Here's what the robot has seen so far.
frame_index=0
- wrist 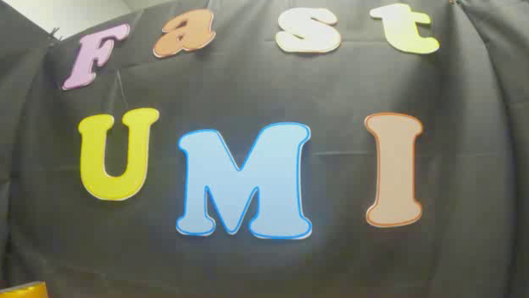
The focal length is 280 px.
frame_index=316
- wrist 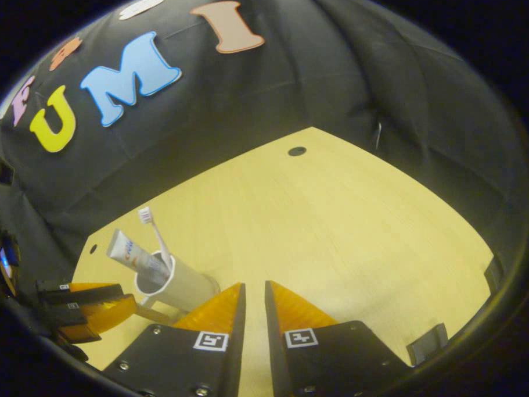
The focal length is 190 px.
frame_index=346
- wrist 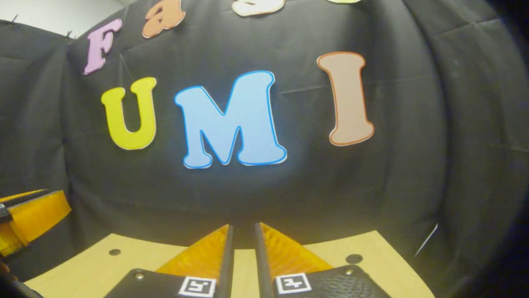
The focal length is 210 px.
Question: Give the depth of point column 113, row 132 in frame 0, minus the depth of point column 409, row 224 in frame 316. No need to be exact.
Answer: 522 mm

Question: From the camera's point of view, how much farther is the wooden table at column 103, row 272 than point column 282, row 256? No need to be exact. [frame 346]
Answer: 293 mm

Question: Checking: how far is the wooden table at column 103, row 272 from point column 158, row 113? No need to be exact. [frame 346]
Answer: 669 mm

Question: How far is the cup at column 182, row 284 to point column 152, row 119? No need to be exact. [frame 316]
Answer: 538 mm

